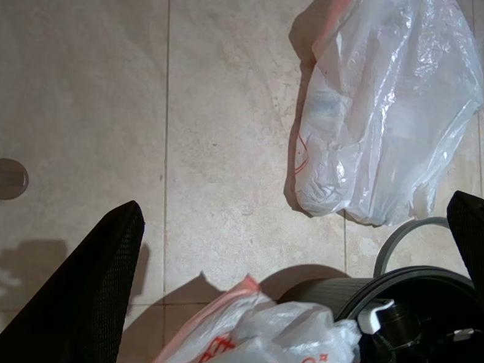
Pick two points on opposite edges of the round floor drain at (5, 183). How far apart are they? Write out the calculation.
Actual size ≈ 5.8 cm
Endpoints: (5, 158), (5, 199)
Apparent size = 199 − 158 = 41 px
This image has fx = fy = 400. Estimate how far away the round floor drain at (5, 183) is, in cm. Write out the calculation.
Distance from the camera = focal length × actual size ÷ apparent size = 400 × 5.8 ÷ 41 = 56.6 cm
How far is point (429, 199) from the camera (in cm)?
62.5
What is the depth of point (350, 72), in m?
0.588
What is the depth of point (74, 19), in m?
0.596
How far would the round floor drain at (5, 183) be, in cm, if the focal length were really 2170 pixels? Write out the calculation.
Distance from the camera = focal length × actual size ÷ apparent size = 2170 × 5.8 ÷ 41 = 307.0 cm
